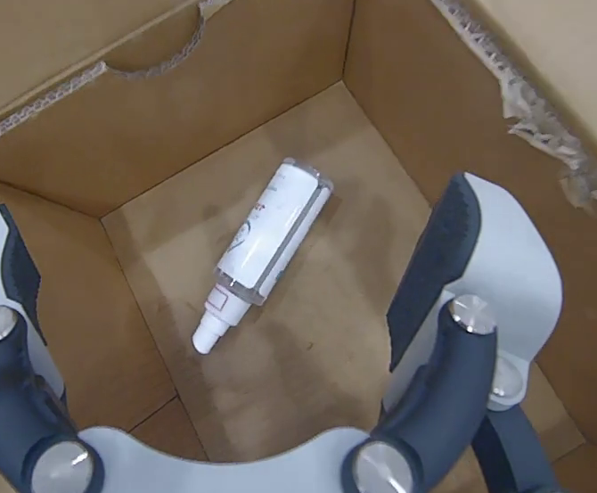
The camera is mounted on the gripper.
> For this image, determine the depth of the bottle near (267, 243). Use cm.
Approximately 27.5 centimetres
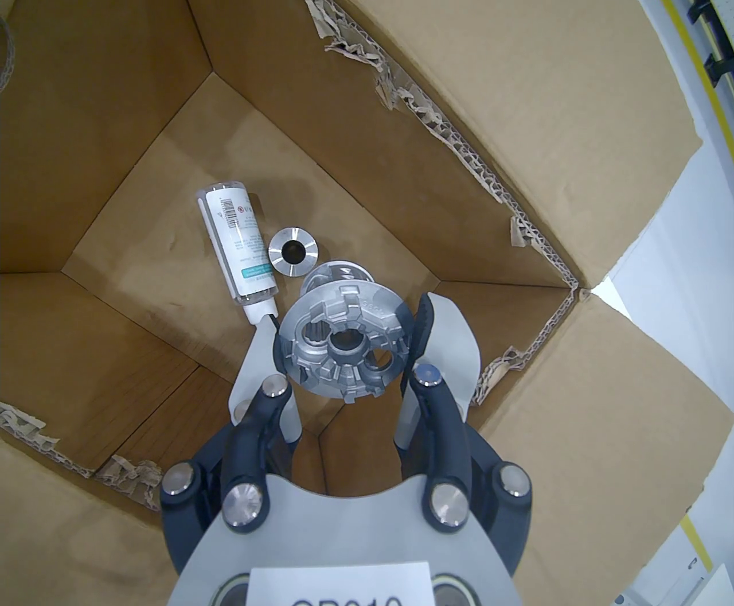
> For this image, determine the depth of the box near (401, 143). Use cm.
Approximately 15.1 centimetres
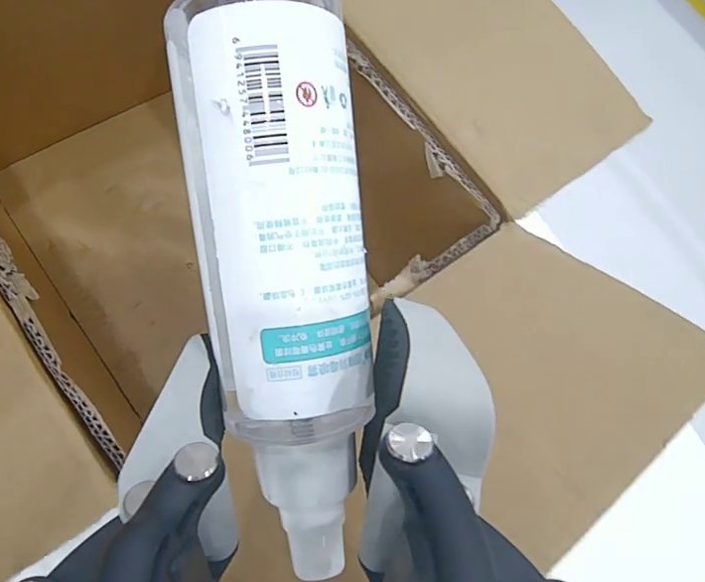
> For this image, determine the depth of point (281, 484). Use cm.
Approximately 11.0 centimetres
